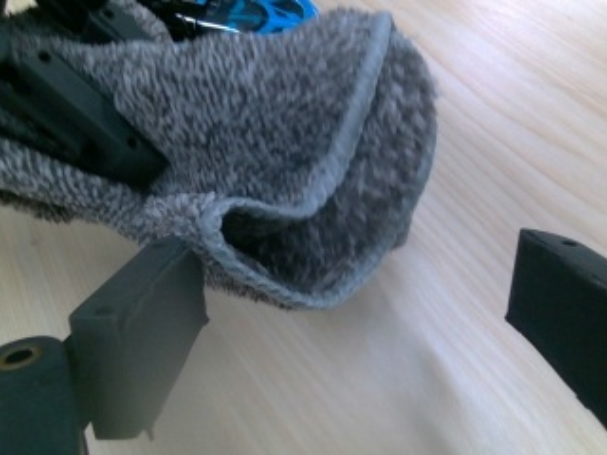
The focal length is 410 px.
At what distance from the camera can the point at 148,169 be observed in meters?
0.112

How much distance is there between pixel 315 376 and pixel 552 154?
146mm

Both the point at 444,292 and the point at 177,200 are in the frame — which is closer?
the point at 177,200

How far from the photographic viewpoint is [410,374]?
0.481 feet

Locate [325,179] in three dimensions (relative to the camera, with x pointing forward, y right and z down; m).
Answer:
(0.109, 0.006, -0.013)

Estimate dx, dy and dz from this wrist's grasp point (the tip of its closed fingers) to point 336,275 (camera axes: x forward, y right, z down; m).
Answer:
(0.005, -0.004, 0.007)

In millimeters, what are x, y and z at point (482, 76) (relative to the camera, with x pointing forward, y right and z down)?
(213, 95, -80)

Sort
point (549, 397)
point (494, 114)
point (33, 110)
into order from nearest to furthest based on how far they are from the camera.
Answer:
point (33, 110) < point (549, 397) < point (494, 114)

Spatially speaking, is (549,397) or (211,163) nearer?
(211,163)

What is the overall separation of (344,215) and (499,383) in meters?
0.086

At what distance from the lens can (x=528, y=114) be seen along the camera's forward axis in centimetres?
19.8

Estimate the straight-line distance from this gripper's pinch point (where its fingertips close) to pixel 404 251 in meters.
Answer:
0.065

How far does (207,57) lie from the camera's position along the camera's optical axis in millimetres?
104

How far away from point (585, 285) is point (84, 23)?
144 mm

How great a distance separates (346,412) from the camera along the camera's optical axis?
143 mm

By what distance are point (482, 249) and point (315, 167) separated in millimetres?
94

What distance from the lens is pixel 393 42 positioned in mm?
108

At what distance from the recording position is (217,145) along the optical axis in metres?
0.110

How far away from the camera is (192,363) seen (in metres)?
0.157

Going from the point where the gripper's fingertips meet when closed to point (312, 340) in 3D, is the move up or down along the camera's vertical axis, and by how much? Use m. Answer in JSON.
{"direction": "down", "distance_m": 0.036}

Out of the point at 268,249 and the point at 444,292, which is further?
the point at 444,292

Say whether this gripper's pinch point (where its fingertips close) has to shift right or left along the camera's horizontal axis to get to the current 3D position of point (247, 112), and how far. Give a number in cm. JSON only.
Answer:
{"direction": "left", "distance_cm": 2.9}

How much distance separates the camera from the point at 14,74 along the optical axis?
0.100 meters

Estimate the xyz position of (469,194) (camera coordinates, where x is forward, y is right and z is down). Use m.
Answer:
(0.180, 0.074, -0.015)

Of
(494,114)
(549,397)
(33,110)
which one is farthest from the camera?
(494,114)

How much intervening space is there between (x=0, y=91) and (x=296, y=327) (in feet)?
0.377

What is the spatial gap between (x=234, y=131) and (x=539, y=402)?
0.440 feet
